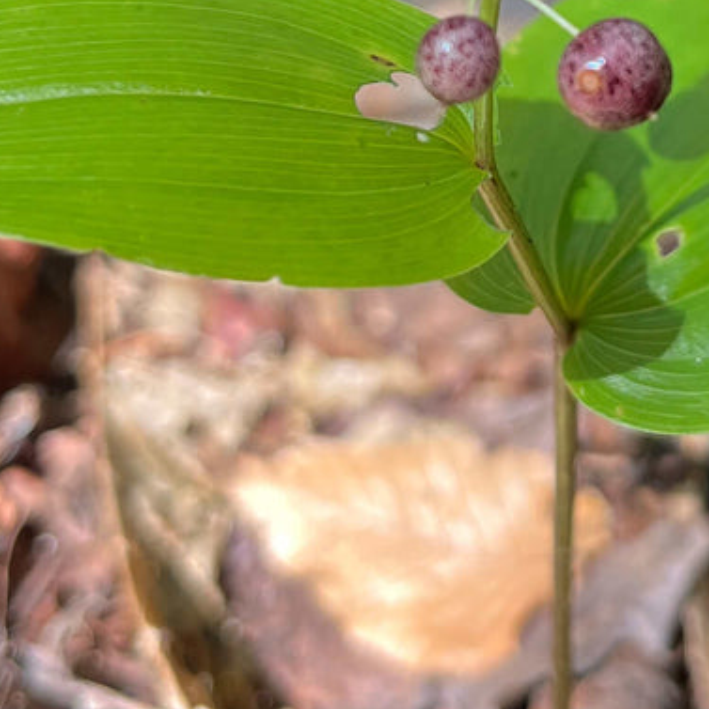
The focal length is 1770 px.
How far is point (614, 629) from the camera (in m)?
0.21
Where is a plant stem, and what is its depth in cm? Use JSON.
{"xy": [563, 666], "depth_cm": 17.2}
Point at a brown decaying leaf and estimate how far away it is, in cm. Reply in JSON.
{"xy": [418, 542], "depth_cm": 22.0}
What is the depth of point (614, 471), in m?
0.23
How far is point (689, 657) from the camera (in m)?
0.21
